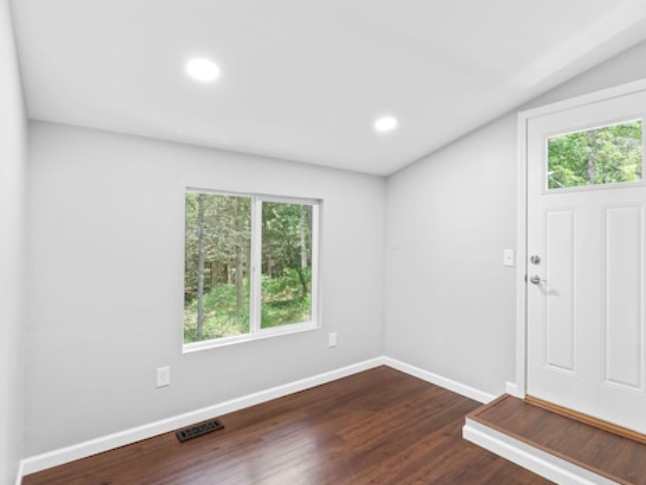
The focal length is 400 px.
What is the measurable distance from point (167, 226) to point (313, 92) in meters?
1.29

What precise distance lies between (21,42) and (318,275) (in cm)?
244

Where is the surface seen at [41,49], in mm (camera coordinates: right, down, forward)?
(-1186, -822, 1782)

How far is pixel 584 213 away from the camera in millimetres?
2404

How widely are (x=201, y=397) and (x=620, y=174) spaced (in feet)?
10.2

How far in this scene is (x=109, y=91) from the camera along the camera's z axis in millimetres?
2100

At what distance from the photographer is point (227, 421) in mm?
2829

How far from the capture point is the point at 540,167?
2626 millimetres

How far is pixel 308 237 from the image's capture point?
11.5ft

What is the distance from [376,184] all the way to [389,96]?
4.75 feet

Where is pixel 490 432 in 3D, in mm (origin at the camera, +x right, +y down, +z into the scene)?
(1046, 1174, 2388)

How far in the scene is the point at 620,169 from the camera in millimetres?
2261

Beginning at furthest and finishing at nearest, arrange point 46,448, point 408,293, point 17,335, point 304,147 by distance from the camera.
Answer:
point 408,293, point 304,147, point 46,448, point 17,335

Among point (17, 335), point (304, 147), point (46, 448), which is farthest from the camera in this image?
point (304, 147)

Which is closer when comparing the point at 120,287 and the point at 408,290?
the point at 120,287

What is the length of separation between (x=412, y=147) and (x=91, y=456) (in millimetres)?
3023

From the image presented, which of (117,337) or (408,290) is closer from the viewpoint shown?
(117,337)

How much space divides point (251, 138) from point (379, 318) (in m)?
2.13

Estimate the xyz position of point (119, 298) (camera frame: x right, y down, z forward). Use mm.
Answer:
(-1226, 339, 2541)

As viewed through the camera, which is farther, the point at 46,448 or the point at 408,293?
the point at 408,293

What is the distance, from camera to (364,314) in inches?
149

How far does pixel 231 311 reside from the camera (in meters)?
3.09

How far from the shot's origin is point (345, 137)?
2918 millimetres
